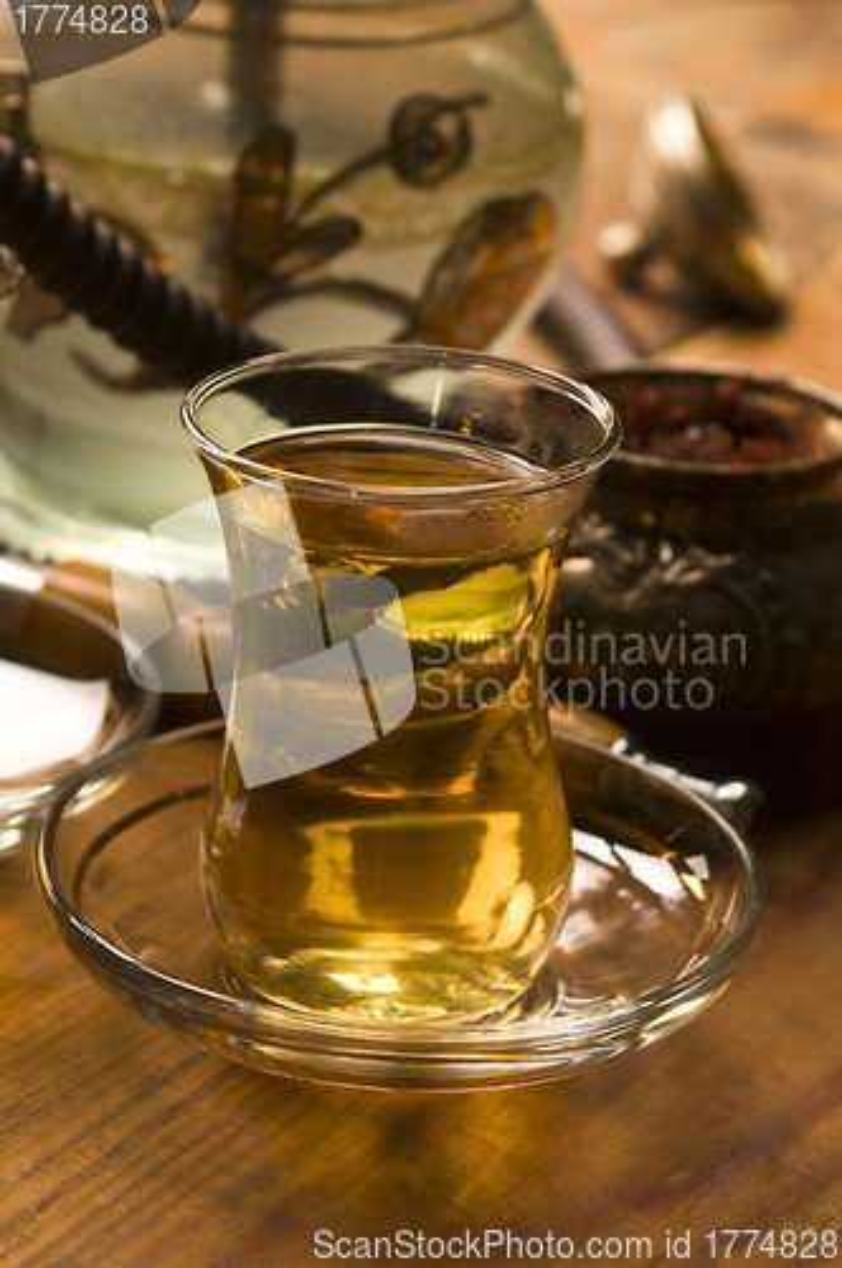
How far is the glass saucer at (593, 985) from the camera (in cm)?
53.7
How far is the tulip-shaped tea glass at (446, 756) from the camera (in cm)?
51.5
